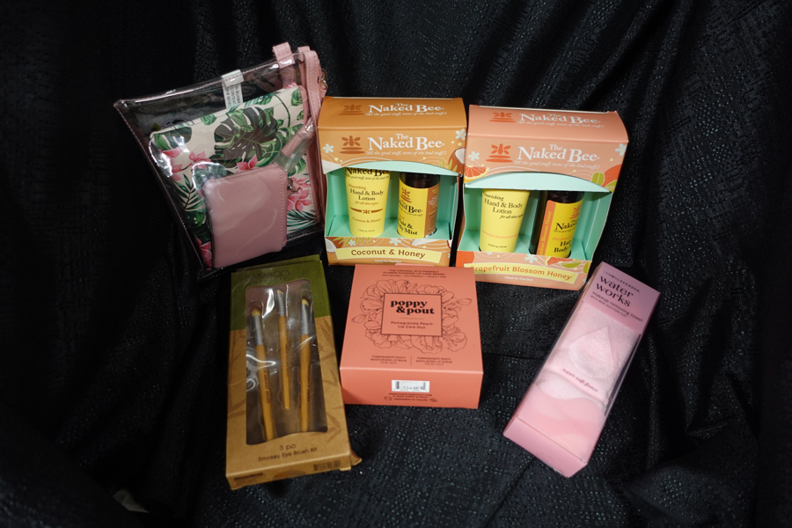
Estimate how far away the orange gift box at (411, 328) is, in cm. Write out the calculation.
Opposite edges: (411, 266), (411, 406)
Real size ≈ 12.2 cm
Apparent size = 406 − 266 = 140 px
Focal length ≈ 530 px
Distance from the camera = focal length × real size ÷ apparent size = 530 × 12.2 ÷ 140 = 46.2 cm
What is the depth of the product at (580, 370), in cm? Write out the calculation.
Opposite edges: (639, 280), (538, 458)
Real size ≈ 17.0 cm
Apparent size = √((639 − 538)² + (458 − 280)²) = 205 px
Distance from the camera = focal length × real size ÷ apparent size = 530 × 17.0 ÷ 205 = 44.0 cm
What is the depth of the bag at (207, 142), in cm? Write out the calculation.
Opposite edges: (136, 141), (324, 74)
Real size ≈ 19.6 cm
Apparent size = √((324 − 136)² + (141 − 74)²) = 200 px
Distance from the camera = focal length × real size ÷ apparent size = 530 × 19.6 ÷ 200 = 51.9 cm
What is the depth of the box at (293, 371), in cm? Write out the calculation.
Opposite edges: (255, 266), (294, 477)
Real size ≈ 18.3 cm
Apparent size = √((294 − 255)² + (477 − 266)²) = 215 px
Distance from the camera = focal length × real size ÷ apparent size = 530 × 18.3 ÷ 215 = 45.1 cm
